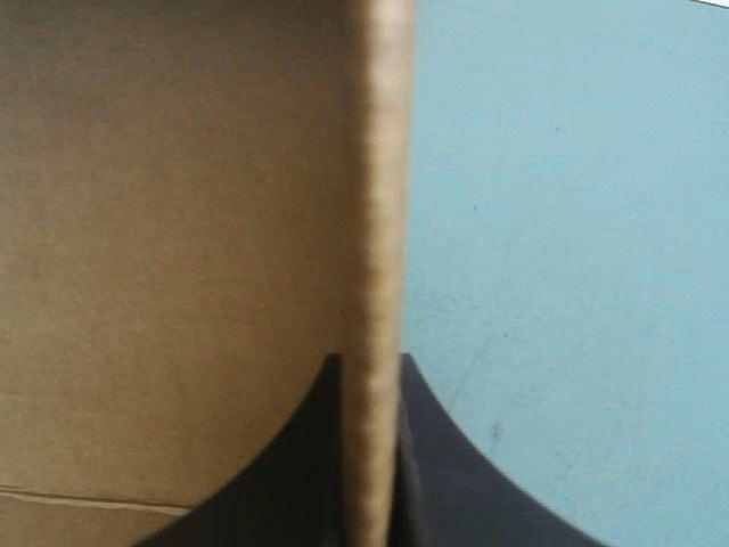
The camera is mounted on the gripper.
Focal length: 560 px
Report the depth difference of the surface at (608,135) with respect to the surface at (451,467). A rough figure will do. Tell me briefly.

33 centimeters.

Report the depth difference of the surface at (636,92) with respect to the surface at (457,386). A rough figure will do. Tell me briefly.

6 centimeters.

How far into the scene is the surface at (645,448), counting from the camera? A rough figure will do. Answer in a sentence.

I'd estimate 35 centimeters.

For this image, determine the depth of the surface at (698,396). A rough figure will do. Tell me briefly.

Maybe 36 centimeters.

